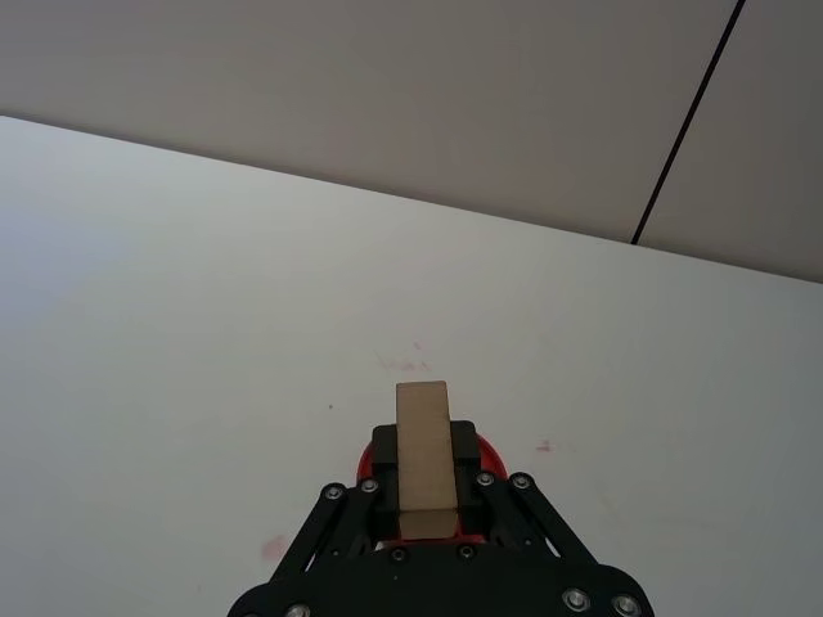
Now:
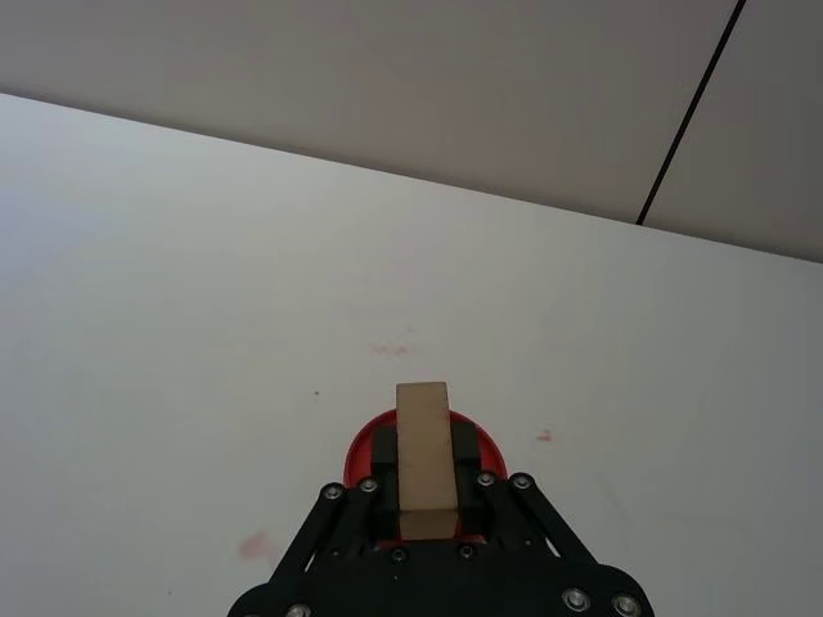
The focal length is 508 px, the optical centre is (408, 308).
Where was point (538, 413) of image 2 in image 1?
[538, 425]
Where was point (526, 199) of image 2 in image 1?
[525, 220]
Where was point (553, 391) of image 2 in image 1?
[552, 404]
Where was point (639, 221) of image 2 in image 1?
[634, 241]
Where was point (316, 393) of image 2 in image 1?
[323, 406]
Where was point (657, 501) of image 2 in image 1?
[654, 510]
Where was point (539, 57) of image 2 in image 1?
[536, 84]
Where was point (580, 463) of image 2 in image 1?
[579, 473]
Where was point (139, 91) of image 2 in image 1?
[152, 117]
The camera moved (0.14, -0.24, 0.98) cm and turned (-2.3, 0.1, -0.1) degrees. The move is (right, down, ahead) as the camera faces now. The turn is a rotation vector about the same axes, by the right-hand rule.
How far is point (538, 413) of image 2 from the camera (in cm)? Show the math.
Match in image 1: (538, 425)
Lens distortion: small
Corrected for the turn = (538, 425) rotated by (2.3, -0.1, 0.1) degrees = (536, 404)
Parallax in y = 404 − 413 = -9 px, too small to triangulate
Estimated depth ≈ 24.3 cm
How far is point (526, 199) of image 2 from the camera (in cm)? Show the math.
Match in image 1: (525, 220)
Lens distortion: small
Corrected for the turn = (525, 220) rotated by (2.3, -0.1, 0.1) degrees = (525, 199)
Parallax in x = 525 − 526 = -1 px, too small to triangulate
Estimated depth ≈ 40.1 cm
